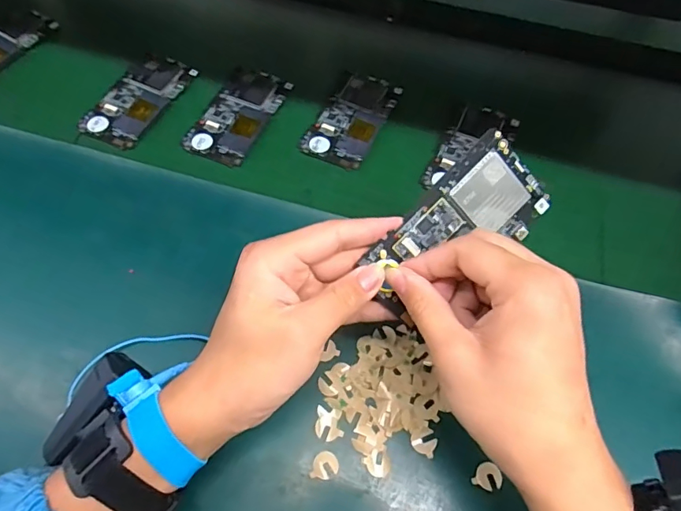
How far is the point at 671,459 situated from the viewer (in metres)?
0.23

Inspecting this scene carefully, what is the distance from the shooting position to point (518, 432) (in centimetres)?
22.5

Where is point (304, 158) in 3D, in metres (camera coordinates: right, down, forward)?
(-0.035, -0.093, 0.457)

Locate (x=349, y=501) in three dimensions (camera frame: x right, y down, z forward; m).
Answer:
(0.006, 0.164, 0.316)

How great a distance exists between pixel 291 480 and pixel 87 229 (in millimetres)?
268

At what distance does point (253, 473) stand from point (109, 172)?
287mm

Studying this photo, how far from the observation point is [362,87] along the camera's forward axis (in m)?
0.50

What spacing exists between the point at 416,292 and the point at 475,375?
0.06m

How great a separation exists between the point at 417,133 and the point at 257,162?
16.2 centimetres

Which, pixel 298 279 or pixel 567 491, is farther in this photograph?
pixel 298 279

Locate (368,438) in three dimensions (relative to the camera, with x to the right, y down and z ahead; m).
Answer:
(0.020, 0.128, 0.331)

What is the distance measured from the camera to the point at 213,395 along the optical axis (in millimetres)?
250

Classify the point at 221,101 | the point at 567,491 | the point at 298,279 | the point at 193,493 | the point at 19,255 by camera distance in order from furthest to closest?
the point at 221,101 → the point at 19,255 → the point at 193,493 → the point at 298,279 → the point at 567,491

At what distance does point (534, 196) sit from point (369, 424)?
0.19 metres

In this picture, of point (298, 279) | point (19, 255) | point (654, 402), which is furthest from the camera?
point (19, 255)

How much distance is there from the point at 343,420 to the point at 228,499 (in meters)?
0.09

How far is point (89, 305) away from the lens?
0.38m

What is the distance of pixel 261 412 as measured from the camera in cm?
26.0

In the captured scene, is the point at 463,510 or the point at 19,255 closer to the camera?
the point at 463,510

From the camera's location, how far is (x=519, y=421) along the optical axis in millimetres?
224

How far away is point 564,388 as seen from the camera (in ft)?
0.73

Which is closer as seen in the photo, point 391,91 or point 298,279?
point 298,279

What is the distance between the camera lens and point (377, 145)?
46.8 cm
